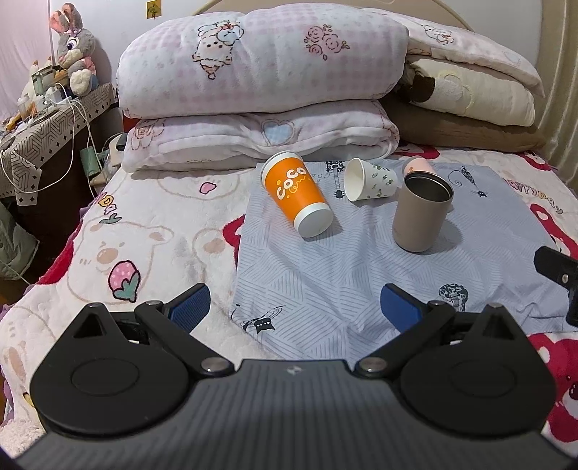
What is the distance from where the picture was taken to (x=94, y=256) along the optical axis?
1.240 feet

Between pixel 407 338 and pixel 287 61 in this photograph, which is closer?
pixel 407 338

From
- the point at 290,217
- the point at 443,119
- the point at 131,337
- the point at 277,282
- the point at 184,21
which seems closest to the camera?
the point at 131,337

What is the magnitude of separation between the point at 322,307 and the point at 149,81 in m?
0.490

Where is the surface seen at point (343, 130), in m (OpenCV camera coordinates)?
(0.104, -0.192, 0.519)

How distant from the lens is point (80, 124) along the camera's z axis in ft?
2.583

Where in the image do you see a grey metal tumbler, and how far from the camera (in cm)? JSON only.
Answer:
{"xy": [421, 213], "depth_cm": 32.0}

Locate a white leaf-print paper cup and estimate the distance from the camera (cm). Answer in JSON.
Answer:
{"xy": [370, 179], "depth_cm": 41.4}

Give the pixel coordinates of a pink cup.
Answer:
[417,167]

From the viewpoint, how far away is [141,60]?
0.391m

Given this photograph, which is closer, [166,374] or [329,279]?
[166,374]

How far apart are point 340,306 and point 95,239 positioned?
444 mm

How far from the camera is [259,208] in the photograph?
463 mm

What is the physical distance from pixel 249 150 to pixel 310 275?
30.7cm

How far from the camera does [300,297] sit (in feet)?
1.060

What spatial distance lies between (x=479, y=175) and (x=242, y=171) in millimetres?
553

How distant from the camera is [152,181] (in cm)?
53.8

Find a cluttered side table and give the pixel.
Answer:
(45, 122)

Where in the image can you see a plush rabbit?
[74, 54]

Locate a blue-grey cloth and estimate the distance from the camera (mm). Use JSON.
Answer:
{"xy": [361, 274], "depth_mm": 338}

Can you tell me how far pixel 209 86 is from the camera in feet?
1.424

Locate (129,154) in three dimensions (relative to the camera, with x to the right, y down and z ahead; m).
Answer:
(-0.351, -0.152, 0.494)

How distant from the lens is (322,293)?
32.7cm
